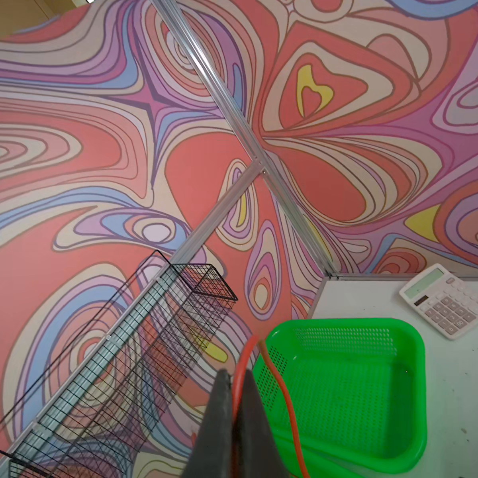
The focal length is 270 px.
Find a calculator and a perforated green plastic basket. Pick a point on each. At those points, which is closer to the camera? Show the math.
Calculator: at (453, 307), depth ~ 59.0 cm
Perforated green plastic basket: at (350, 365), depth ~ 64.9 cm
Compare the depths: 59.0 < 64.9
Answer: calculator
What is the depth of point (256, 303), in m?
0.767
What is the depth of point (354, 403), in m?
0.584
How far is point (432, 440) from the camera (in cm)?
47.2
